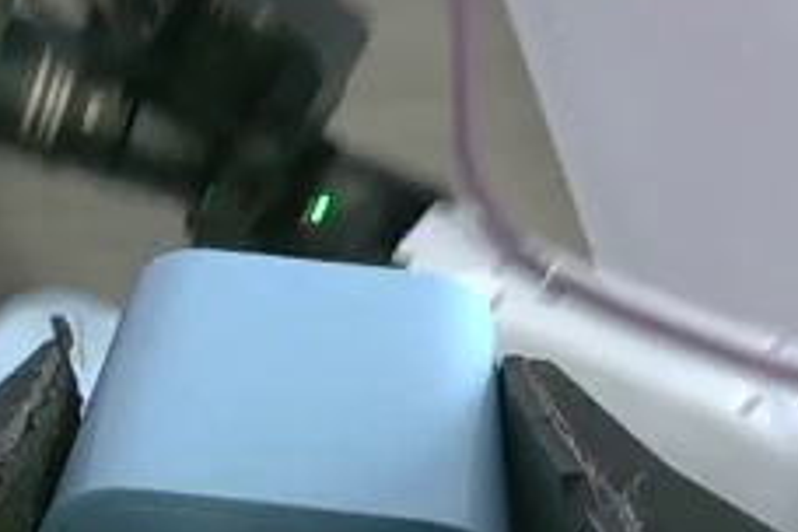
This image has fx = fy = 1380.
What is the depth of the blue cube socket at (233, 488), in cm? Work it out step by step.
Physical size ≈ 3.7 cm
Endpoints: (68, 470), (507, 519)
Size in the image = √((507 - 68)² + (519 - 470)²) = 442 px
Depth = focal length · physical size / size in the image = 1380 · 3.7 / 442 = 11.6 cm
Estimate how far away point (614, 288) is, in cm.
48.5
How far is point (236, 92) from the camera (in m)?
0.499
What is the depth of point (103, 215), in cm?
70.3
